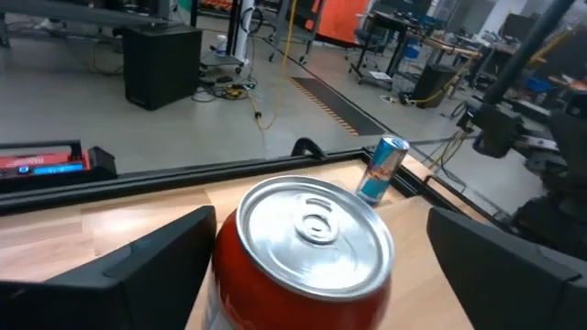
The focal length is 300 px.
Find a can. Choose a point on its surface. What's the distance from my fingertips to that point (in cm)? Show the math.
Where the fingertips would meet: at (323, 219), depth ≈ 11.0 cm
Can: at (304, 253), depth ≈ 8.9 cm
Ahead = object depth − fingertip depth = 8.9 − 11.0 = -2.1 cm
Right of the fingertips ≈ -0.8 cm
Down from the fingertips ≈ 0.7 cm
Straight-line distance = √(ahead² + right² + down²) = √((-2.1)² + (-0.8)² + 0.7²) = 2.4 cm
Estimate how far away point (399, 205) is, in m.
0.348
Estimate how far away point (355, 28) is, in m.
5.494
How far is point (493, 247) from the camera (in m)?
0.076
